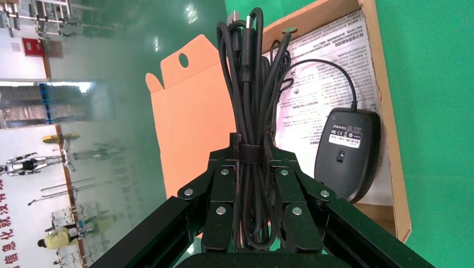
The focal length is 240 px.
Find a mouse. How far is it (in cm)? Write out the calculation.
Location: (346, 151)
Edge pixels: (319, 146), (377, 160)
Span in the image = sqrt((377 - 319)**2 + (160 - 146)**2) = 60 px
Physical span ~ 6.2 cm
Depth = focal length * physical span / span in the image = 240 * 6.2 / 60 = 24.8 cm
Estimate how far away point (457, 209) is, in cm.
21.6
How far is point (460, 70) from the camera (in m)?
0.201
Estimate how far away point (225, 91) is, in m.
0.354
